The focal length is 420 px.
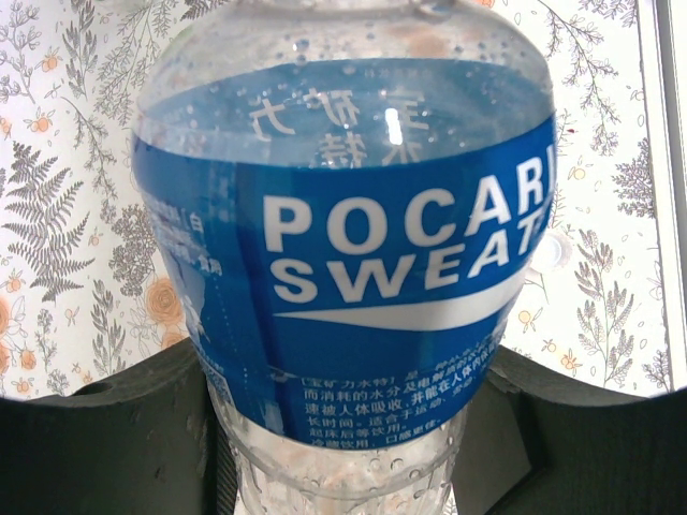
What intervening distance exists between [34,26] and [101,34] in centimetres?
7.6

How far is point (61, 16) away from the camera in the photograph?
1.277 ft

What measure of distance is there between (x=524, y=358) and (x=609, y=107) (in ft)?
0.897

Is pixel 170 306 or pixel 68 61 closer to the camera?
pixel 170 306

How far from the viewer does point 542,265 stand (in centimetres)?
29.7

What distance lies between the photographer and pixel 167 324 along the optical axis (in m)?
0.365

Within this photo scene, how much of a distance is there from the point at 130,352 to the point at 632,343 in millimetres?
399

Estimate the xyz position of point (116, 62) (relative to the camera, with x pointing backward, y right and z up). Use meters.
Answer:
(-0.376, -0.201, 0.177)

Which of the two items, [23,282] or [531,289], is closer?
[531,289]

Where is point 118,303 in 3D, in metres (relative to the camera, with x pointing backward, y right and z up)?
(-0.376, -0.199, -0.040)

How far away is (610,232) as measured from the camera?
0.944 ft

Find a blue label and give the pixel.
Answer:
[344,247]

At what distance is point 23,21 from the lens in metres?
0.399

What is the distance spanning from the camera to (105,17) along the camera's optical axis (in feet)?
1.242

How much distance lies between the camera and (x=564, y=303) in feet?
0.966

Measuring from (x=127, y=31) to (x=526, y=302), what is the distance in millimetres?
407

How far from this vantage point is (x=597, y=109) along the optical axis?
11.38 inches

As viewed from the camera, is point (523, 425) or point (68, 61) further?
point (68, 61)
